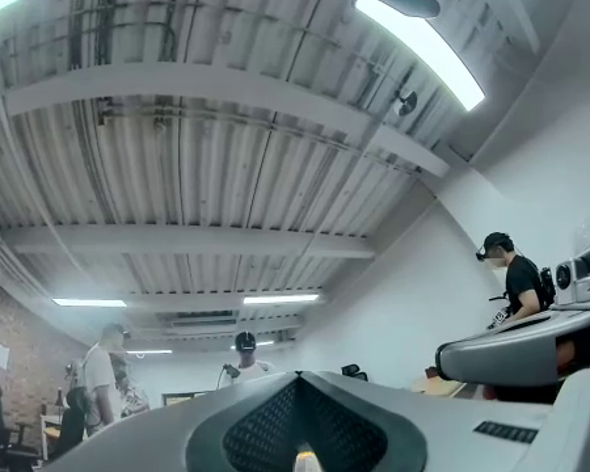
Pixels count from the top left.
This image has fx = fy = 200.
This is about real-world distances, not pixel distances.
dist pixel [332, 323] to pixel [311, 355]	1.24 meters
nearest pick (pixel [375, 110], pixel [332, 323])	Pixel [375, 110]
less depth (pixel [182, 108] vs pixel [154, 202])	Pixel [182, 108]
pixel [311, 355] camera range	4.14 meters
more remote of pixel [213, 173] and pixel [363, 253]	Pixel [363, 253]
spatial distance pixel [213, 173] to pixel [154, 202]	0.71 meters
